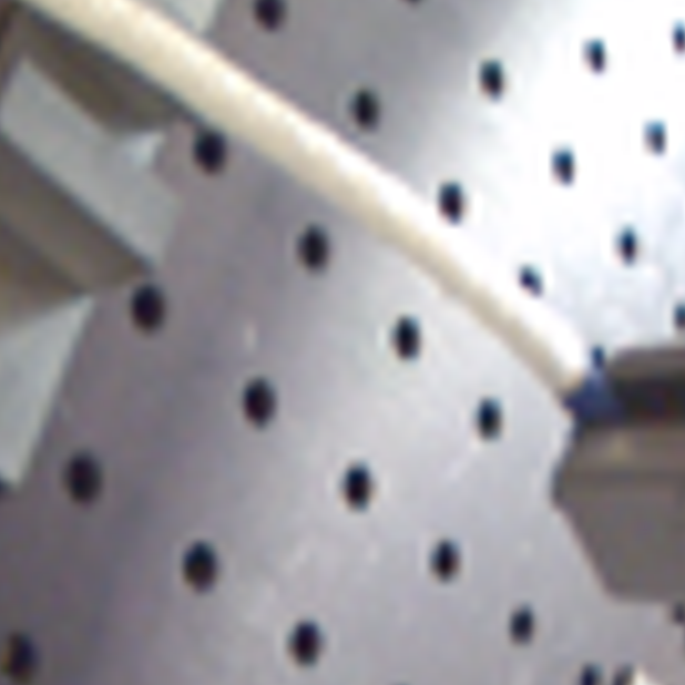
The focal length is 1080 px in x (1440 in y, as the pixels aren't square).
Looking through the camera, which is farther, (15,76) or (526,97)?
(526,97)

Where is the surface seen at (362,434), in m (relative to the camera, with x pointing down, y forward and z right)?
(0.013, 0.205, 0.004)

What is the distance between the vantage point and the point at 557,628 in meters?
0.233

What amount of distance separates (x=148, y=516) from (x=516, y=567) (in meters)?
0.086

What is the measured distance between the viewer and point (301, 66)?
0.657 feet

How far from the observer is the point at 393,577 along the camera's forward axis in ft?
0.682

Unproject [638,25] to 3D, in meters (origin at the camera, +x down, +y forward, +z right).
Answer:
(-0.060, 0.258, 0.073)

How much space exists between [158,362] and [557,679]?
10.8cm

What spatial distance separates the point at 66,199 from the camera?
0.146m

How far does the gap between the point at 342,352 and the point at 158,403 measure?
39 mm

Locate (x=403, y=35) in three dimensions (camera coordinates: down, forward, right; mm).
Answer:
(-47, 215, 12)

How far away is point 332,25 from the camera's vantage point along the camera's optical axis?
20.5cm

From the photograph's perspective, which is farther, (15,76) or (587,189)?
(587,189)

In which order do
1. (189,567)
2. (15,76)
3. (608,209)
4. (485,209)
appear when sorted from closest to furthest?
1. (15,76)
2. (189,567)
3. (485,209)
4. (608,209)

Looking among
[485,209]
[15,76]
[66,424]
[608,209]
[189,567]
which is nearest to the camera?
[15,76]

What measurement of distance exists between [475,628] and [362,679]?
0.029m

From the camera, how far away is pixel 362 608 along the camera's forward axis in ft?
0.668

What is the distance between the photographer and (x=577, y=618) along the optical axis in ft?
0.777

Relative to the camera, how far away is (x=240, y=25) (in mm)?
193

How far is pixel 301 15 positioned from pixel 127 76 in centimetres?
5.2

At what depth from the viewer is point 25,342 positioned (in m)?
0.164

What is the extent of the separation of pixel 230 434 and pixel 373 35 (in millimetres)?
67

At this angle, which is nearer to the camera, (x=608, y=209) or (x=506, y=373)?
(x=506, y=373)
